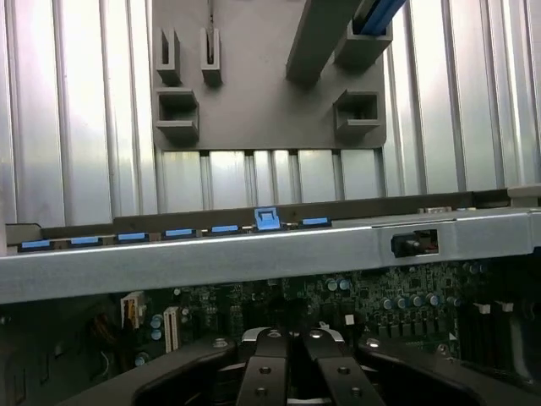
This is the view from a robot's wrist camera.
Which is nearer to us in this shot, the surface at 248,257 or the surface at 40,87? surface at 248,257
Which is nearer to us in this shot, the surface at 112,255 or the surface at 118,123? surface at 112,255
Determine the distance from the surface at 401,337 to the surface at 118,123. In centimetres, please. 31.2
At what distance from the camera does the surface at 401,337 appear (centimetres)? 28.2
